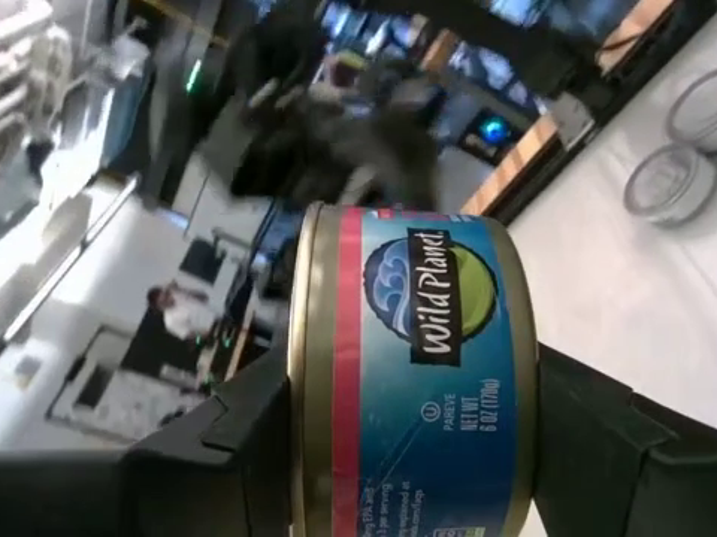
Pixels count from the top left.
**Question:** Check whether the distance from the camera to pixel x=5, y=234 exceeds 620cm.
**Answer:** No.

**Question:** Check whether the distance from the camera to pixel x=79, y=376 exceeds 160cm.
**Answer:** Yes.

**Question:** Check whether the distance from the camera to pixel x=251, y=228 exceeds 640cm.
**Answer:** No.

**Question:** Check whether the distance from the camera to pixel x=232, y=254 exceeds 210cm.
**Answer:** Yes.

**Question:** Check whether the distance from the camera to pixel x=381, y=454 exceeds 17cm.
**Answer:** No.

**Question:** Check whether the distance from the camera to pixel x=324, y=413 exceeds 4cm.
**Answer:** Yes.

